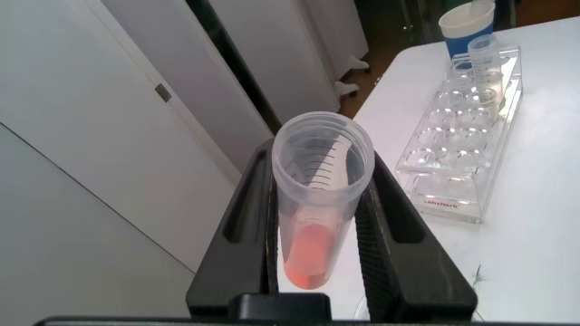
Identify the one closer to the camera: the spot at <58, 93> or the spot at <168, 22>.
Pretty sure it's the spot at <58, 93>.
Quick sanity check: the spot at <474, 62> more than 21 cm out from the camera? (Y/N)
Y
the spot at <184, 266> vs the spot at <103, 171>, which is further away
The farther one is the spot at <184, 266>.
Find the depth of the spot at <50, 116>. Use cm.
I'd say 76.0 cm.
